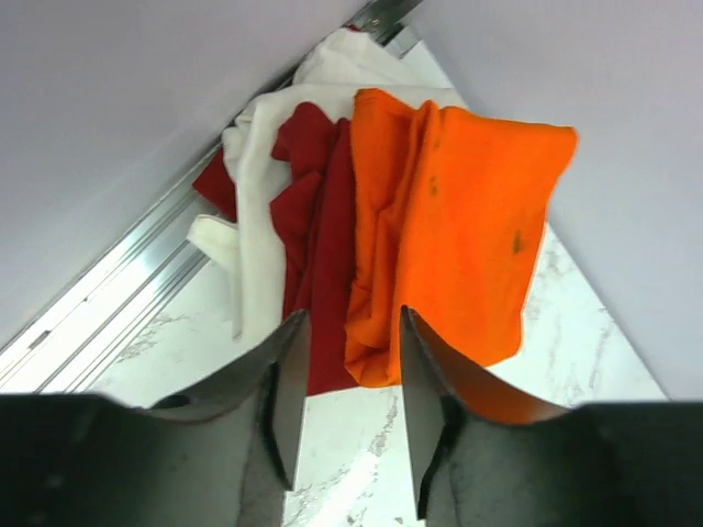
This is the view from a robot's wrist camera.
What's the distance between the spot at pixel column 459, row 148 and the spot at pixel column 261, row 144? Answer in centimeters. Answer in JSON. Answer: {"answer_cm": 13}
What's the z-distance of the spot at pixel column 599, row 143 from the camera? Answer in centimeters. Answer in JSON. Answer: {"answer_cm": 41}
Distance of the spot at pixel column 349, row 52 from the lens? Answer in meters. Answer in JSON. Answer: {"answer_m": 0.38}
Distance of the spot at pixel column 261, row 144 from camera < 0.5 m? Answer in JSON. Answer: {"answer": true}
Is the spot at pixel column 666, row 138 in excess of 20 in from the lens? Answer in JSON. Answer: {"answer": false}
